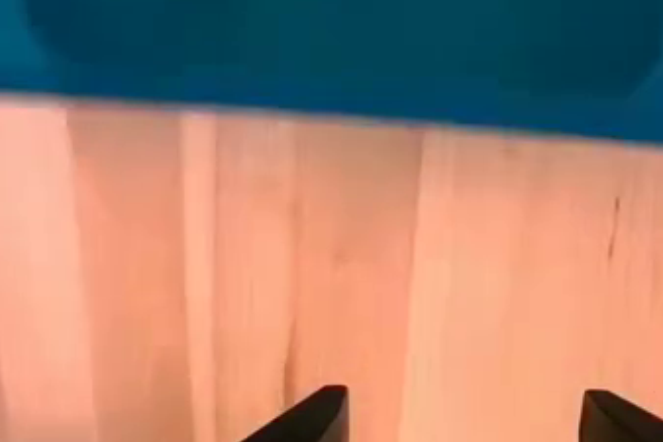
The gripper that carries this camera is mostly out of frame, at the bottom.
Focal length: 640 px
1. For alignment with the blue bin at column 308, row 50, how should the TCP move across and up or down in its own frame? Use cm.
left: 4.7 cm and up: 6.6 cm
